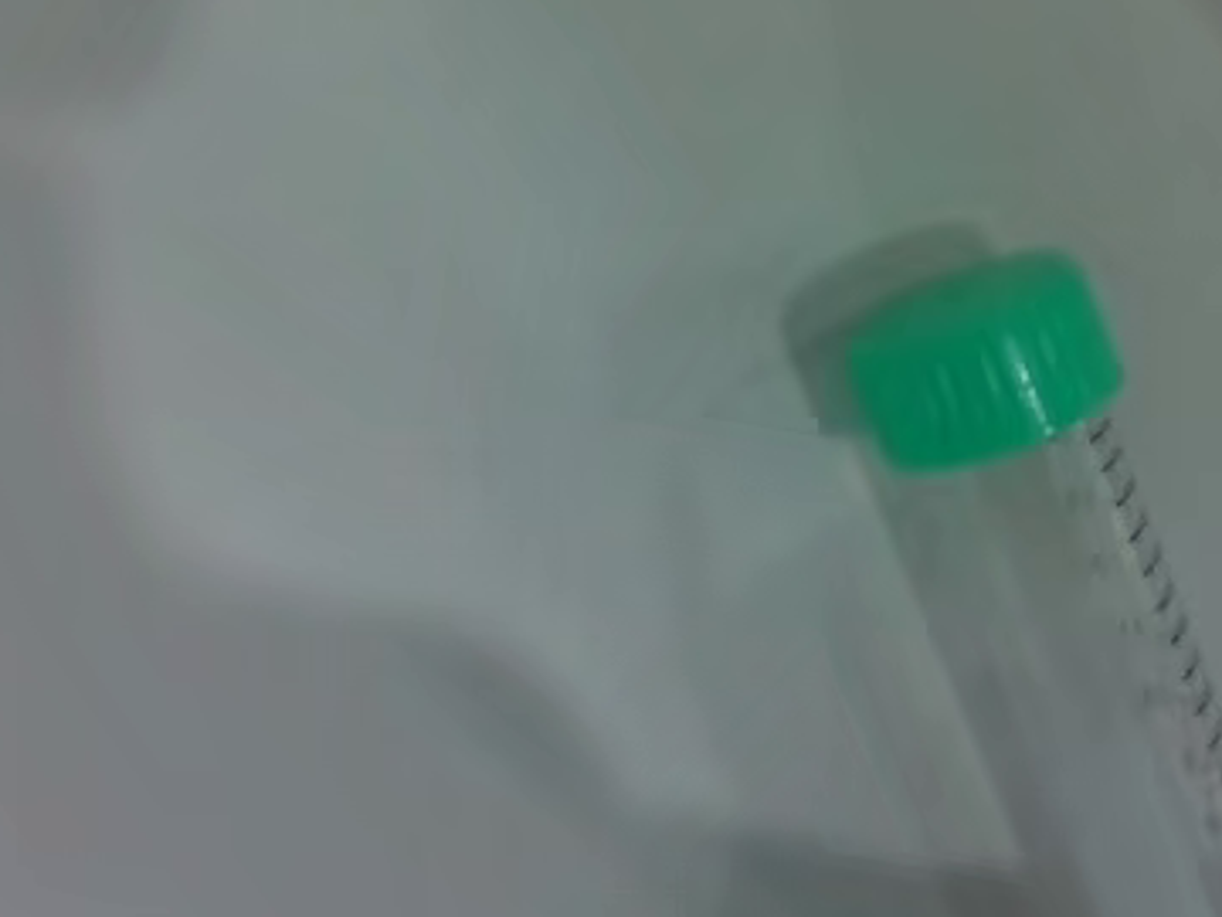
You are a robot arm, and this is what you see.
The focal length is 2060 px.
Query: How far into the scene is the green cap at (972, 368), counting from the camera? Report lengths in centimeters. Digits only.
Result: 16.4
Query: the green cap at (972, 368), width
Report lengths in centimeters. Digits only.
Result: 2.1
